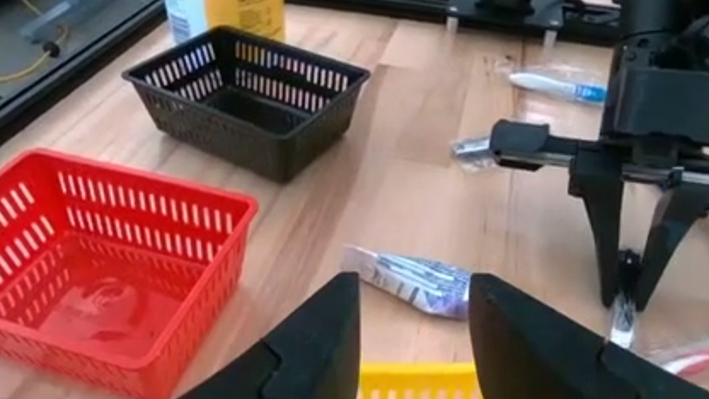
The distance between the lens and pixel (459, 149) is 0.431 m.
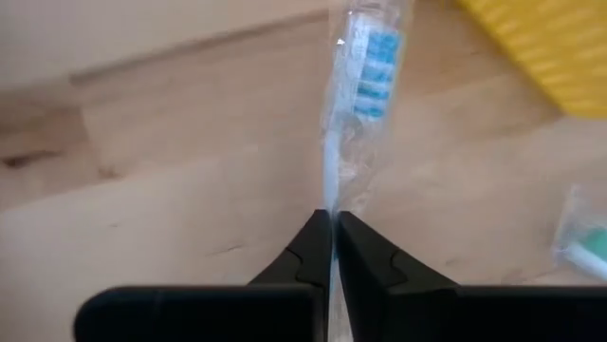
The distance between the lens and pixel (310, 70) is 0.133 m.
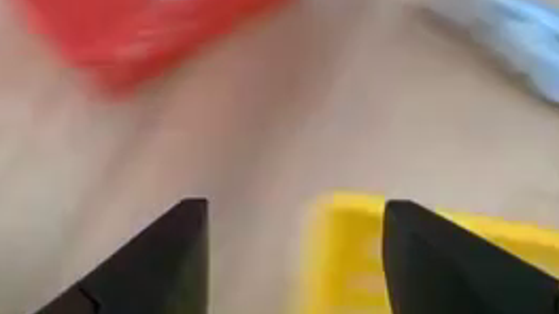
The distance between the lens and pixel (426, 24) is 0.256 m.
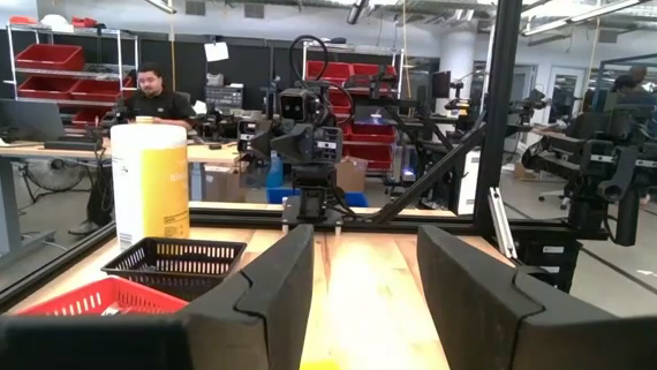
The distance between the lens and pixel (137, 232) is 0.557 m.
